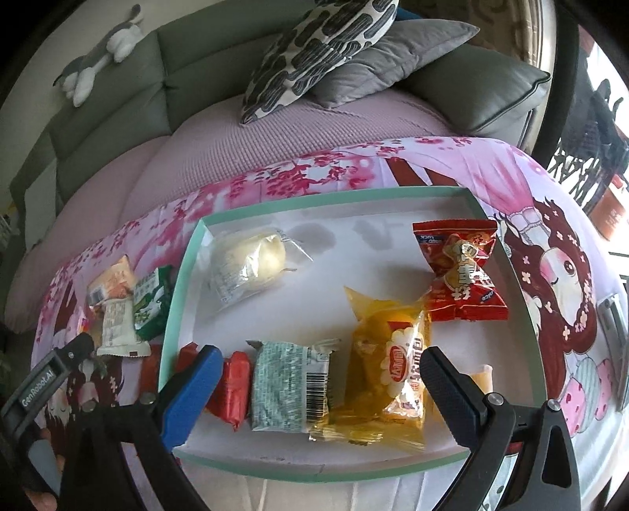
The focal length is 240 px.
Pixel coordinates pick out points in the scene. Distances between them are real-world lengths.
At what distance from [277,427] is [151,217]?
0.353 metres

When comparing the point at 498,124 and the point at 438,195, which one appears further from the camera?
the point at 498,124

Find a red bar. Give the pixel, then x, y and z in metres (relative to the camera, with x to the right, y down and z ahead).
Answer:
(232, 381), at (-0.056, 0.067, 0.138)

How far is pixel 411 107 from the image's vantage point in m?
0.363

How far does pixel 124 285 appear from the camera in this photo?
0.228 meters

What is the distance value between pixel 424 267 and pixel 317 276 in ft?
0.313

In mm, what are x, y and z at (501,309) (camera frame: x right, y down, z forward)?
(133, 24, 139)

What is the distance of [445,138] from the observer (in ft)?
0.996

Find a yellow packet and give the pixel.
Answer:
[393,361]

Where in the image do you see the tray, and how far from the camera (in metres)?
(314, 200), 0.229 metres

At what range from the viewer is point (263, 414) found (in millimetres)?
134

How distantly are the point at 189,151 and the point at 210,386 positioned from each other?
48.7 cm

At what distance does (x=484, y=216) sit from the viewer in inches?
7.30

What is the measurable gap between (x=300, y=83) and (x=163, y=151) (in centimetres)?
39.1

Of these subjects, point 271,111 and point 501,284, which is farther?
point 271,111

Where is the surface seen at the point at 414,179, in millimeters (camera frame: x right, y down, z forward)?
(115, -117, 258)

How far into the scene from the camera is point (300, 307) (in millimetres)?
198

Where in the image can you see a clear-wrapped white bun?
(251, 259)

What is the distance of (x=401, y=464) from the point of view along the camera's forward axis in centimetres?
12.1

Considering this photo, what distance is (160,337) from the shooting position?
0.669 ft

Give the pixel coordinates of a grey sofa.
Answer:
[188, 55]

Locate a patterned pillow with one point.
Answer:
[318,43]

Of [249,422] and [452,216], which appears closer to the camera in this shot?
[249,422]
